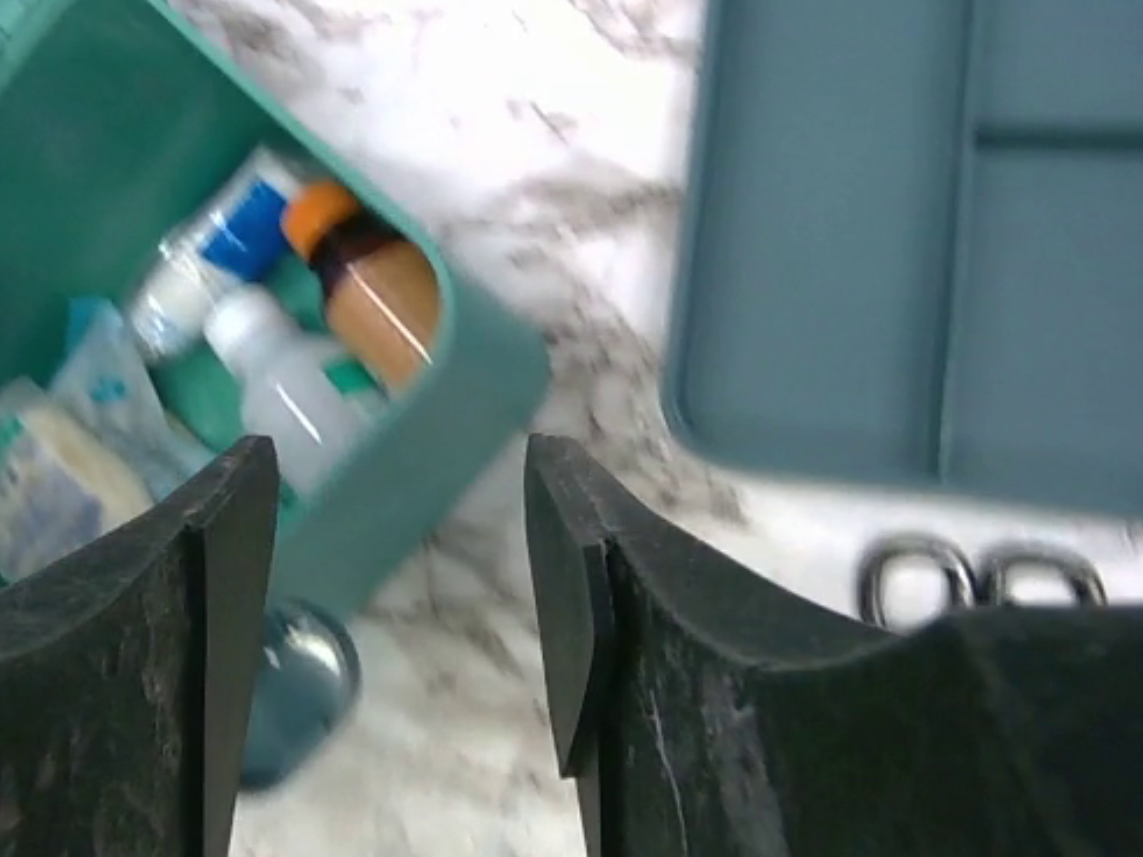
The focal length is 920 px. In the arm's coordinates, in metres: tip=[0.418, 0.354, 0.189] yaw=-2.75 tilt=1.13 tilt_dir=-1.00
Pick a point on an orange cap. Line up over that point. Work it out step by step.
Orange cap: pixel (327, 201)
Spot straight below the gripper: (593, 497)
Gap right in the picture ≈ -0.079 m
Gap up in the picture ≈ 0.101 m
Picture right, in the arm's axes = (cos(yaw), sin(yaw)) = (cos(-2.75), sin(-2.75)) = (-0.924, -0.382)
Picture up, in the arm's axes = (-sin(yaw), cos(yaw)) = (0.382, -0.924)
Move = gap right * picture right + gap up * picture up = -0.079 * (-0.924, -0.382) + 0.101 * (0.382, -0.924) = (0.112, -0.063) m
Goal = tip + move = (0.418, 0.354) + (0.112, -0.063) = (0.530, 0.291) m
Length of the move = sqrt(0.112^2 + (-0.063)^2) = 0.129 m
Lined up before moving (within 0.02 m)? 0.129 >= 0.02, so no
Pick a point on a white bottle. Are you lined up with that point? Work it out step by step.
White bottle: pixel (310, 399)
Spot straight below the gripper: (593, 497)
Gap right in the picture ≈ -0.081 m
Gap up in the picture ≈ 0.031 m
Picture right, in the arm's axes = (cos(yaw), sin(yaw)) = (cos(-2.75), sin(-2.75)) = (-0.924, -0.382)
Picture up, in the arm's axes = (-sin(yaw), cos(yaw)) = (0.382, -0.924)
Move = gap right * picture right + gap up * picture up = -0.081 * (-0.924, -0.382) + 0.031 * (0.382, -0.924) = (0.087, 0.002) m
Goal = tip + move = (0.418, 0.354) + (0.087, 0.002) = (0.505, 0.356) m
Length of the move = sqrt(0.087^2 + 0.002^2) = 0.087 m
Lined up (within 0.02 m)? 0.087 >= 0.02, so no
